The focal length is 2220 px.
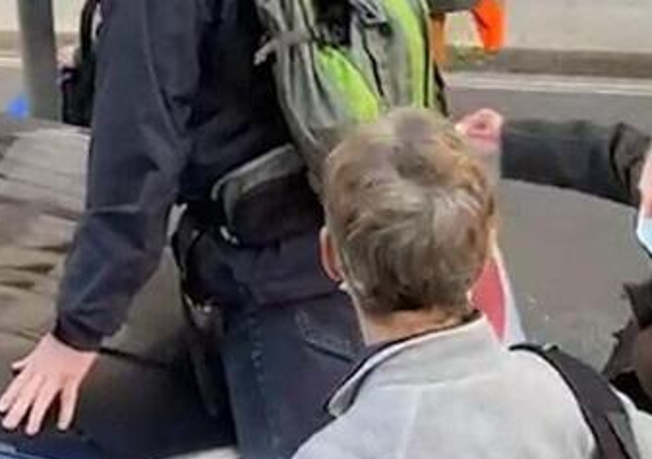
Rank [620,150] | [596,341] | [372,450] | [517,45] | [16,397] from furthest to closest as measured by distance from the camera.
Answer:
[517,45], [596,341], [620,150], [16,397], [372,450]

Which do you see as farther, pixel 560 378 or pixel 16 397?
pixel 16 397

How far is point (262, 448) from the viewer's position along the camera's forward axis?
3347 millimetres

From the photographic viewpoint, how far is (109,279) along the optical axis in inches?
130

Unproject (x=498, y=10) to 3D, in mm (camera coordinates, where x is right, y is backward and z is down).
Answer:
(617, -7944, -783)

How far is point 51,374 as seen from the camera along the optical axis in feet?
10.6

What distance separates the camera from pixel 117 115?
3333mm

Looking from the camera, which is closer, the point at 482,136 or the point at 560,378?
the point at 560,378

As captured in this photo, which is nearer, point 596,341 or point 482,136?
point 482,136

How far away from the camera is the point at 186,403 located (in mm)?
3402

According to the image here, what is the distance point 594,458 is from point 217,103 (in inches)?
43.5

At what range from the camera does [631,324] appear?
3.94 m

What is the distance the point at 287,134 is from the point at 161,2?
0.33 meters

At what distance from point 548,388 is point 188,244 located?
106cm

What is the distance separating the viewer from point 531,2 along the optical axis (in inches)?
413

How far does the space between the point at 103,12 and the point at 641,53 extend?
20.8 feet

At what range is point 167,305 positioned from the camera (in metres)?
3.75

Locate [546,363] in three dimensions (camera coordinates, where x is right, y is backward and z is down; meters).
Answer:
(0.27, -2.73, 0.16)

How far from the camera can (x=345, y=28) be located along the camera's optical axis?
3527mm

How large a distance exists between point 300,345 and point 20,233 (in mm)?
593

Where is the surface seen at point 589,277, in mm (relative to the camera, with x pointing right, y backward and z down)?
(768, -6497, 141)

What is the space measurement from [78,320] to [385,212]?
804 mm

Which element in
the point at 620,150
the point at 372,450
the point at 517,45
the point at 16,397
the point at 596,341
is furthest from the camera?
the point at 517,45
